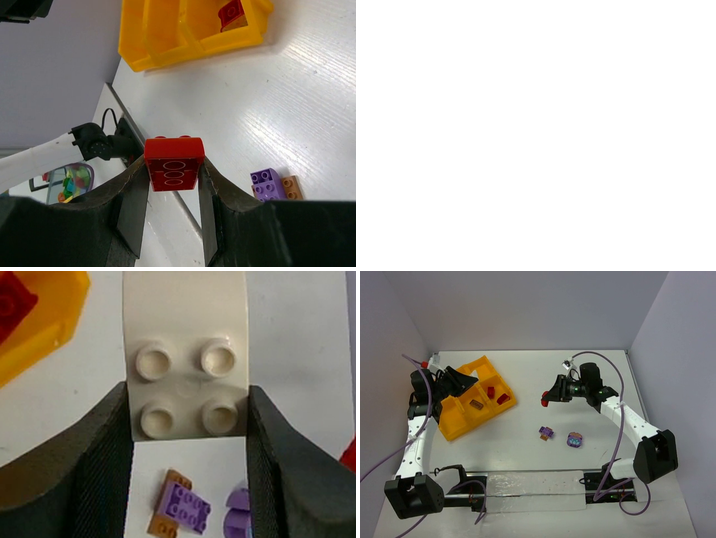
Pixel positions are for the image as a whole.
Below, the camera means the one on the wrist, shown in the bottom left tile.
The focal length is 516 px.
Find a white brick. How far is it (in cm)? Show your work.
Location: (184, 326)
Endpoints: (125, 349), (247, 343)
Apparent size = √((247 - 125)² + (349 - 343)²) = 122 px
Physical size ≈ 3.1 cm
Depth = focal length × physical size / apparent size = 516 × 3.1 / 122 = 13.1 cm
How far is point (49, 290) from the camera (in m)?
0.37
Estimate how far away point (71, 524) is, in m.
0.08
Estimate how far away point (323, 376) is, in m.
0.82
